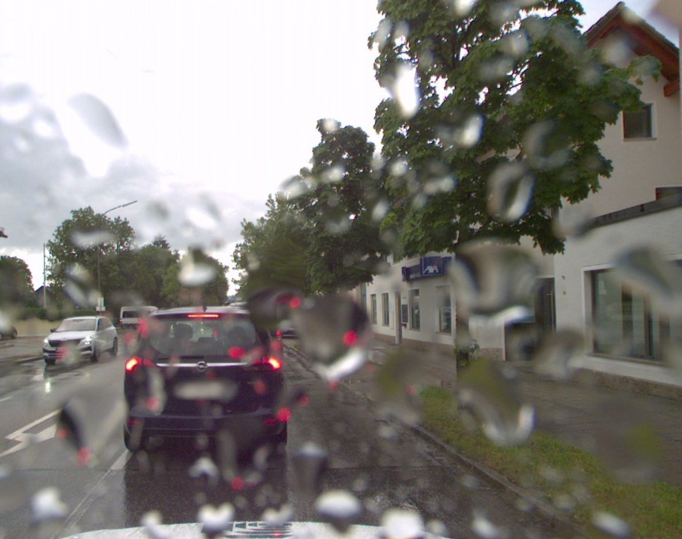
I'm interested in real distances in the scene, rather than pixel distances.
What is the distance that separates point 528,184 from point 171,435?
5086 mm

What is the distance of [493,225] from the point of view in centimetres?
767

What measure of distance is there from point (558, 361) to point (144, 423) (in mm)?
9532

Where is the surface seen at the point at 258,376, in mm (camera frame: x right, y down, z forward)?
(-863, 1070, 5490)

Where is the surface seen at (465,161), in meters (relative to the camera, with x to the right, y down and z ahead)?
(1.32, -1.17, 6.71)

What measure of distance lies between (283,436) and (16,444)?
129 inches

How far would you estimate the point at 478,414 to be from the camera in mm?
7727

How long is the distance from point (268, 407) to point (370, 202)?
51.5 feet

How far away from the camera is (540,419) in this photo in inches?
313

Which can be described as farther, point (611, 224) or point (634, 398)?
point (611, 224)

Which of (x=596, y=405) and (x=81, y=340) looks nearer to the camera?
(x=596, y=405)

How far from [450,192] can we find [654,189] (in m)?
12.6

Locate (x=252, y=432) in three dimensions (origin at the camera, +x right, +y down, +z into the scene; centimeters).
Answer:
(-90, 160, 535)

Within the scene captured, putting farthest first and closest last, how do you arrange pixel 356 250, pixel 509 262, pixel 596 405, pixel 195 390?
pixel 356 250
pixel 509 262
pixel 596 405
pixel 195 390

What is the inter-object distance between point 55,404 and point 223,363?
529 centimetres

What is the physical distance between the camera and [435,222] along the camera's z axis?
8.01 m

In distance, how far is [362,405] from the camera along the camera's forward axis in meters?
9.38

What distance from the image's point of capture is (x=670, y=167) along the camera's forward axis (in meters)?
17.8

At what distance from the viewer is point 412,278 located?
23.0 metres

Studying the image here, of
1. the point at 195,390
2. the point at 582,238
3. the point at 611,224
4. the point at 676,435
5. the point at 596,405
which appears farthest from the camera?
the point at 582,238

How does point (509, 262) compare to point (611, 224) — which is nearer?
point (611, 224)

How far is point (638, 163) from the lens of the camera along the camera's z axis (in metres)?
17.7

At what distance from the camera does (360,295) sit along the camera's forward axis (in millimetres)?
36666
